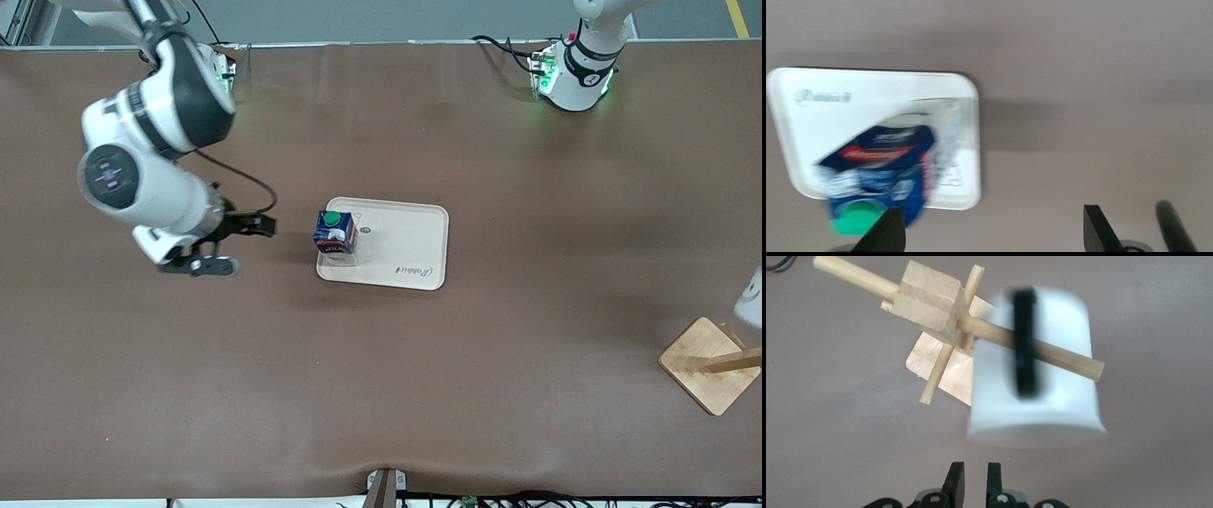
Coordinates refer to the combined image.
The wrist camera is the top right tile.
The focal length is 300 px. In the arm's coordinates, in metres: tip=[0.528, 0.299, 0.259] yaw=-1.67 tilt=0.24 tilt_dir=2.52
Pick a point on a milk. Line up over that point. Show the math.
Milk: at (880, 170)
Where the gripper would land: (1027, 83)
Error right in the picture ~ -0.104 m
Error up in the picture ~ -0.020 m
Picture right, in the arm's axes = (cos(yaw), sin(yaw)) = (cos(-1.67), sin(-1.67)) = (-0.099, -0.995)
Picture up, in the arm's axes = (-sin(yaw), cos(yaw)) = (0.995, -0.099)
Move = error right * picture right + error up * picture up = -0.104 * (-0.099, -0.995) + (-0.020) * (0.995, -0.099) = (-0.010, 0.105) m
Goal = tip + move = (0.528, 0.299) + (-0.010, 0.105) = (0.518, 0.404) m
Distance to move = sqrt((-0.010)**2 + 0.105**2) = 0.105 m
Lined up before the move (within 0.02 m)? 0.105 >= 0.02, so no
